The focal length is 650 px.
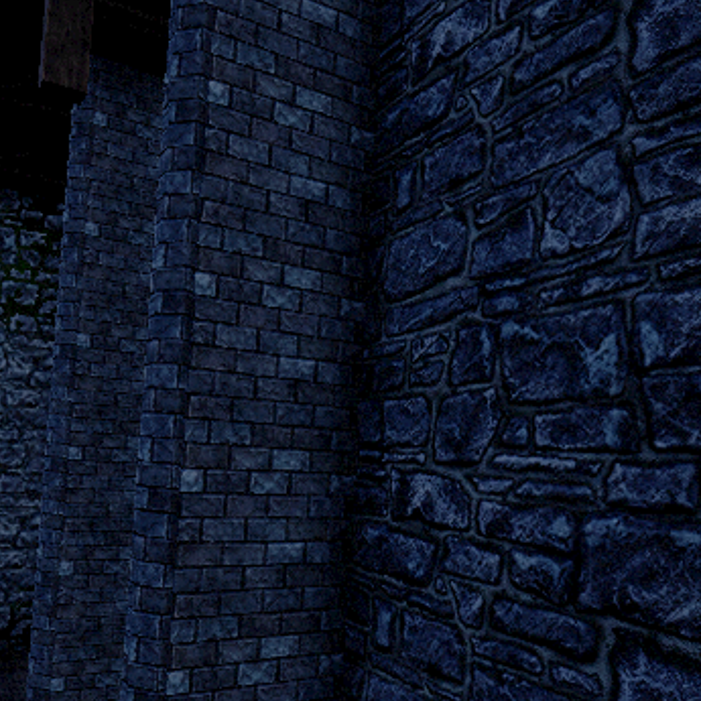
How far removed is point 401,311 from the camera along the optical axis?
539 centimetres

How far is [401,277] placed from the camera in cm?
545

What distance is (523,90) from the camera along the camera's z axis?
4707 mm

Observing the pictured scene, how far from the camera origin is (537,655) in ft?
12.9

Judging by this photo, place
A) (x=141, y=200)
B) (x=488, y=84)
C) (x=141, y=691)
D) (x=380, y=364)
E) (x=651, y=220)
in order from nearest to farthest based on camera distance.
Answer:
(x=651, y=220) → (x=141, y=691) → (x=488, y=84) → (x=380, y=364) → (x=141, y=200)

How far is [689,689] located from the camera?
3281 mm

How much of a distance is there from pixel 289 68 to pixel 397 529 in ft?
12.6

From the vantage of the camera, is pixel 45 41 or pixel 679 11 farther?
pixel 45 41

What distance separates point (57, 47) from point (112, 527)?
18.8ft

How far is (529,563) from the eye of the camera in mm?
4088

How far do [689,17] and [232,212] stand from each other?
2.99 meters

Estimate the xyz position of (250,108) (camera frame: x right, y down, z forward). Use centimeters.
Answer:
(-84, -190, 531)

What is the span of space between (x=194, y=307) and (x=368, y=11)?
10.5ft

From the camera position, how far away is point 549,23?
15.1 ft

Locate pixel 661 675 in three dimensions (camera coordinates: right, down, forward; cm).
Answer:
(150, 162, 339)

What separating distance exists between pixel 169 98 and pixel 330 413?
2.82 m

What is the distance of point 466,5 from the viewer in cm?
529

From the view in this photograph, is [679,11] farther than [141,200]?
No

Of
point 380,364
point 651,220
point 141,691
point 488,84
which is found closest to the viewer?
point 651,220

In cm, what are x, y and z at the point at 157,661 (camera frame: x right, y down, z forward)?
(-143, 230, 445)

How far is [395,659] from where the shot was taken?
4.87 meters

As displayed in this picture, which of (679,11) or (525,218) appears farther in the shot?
(525,218)

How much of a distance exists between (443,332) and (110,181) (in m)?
5.79
